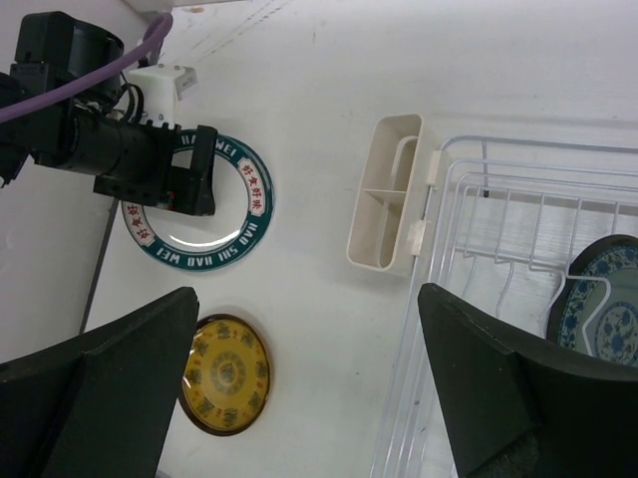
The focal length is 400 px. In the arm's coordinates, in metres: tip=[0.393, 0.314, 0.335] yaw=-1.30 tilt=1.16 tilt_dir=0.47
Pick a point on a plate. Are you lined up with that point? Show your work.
Plate: pixel (226, 373)
Where the gripper would land if lowered straight down: (434, 320)
Offset right in the image ~ -0.266 m
Offset up in the image ~ -0.061 m
Image right, in the arm's axes = (cos(yaw), sin(yaw)) = (cos(-1.30), sin(-1.30)) = (0.267, -0.964)
Image up, in the arm's axes = (-sin(yaw), cos(yaw)) = (0.964, 0.267)
Move = offset right * image right + offset up * image up = -0.266 * (0.267, -0.964) + (-0.061) * (0.964, 0.267) = (-0.130, 0.240) m
New position = tip + move = (0.393, 0.314) + (-0.130, 0.240) = (0.263, 0.554) m
Distance to move = sqrt((-0.130)**2 + 0.240**2) = 0.273 m
Lined up (within 0.02 m)? 0.273 >= 0.02, so no
